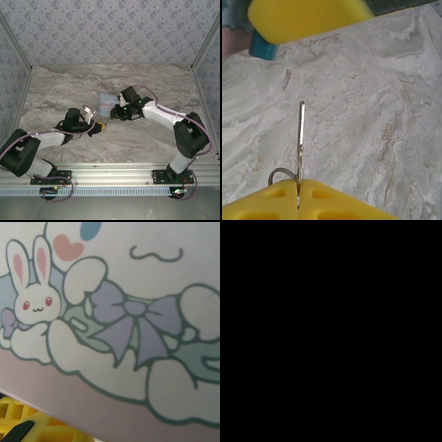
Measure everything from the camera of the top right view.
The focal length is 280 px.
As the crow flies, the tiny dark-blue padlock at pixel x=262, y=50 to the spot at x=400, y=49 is 13.8 inches.
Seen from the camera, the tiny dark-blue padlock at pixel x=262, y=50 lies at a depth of 3.8 inches.
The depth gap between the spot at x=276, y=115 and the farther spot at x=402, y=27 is 9.7 inches.
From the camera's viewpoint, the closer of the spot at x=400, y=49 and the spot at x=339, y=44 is the spot at x=339, y=44.
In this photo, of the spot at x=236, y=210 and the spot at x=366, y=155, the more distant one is the spot at x=366, y=155.
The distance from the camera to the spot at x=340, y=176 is 9.1 inches.
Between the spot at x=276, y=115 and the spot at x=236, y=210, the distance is 5.8 inches.
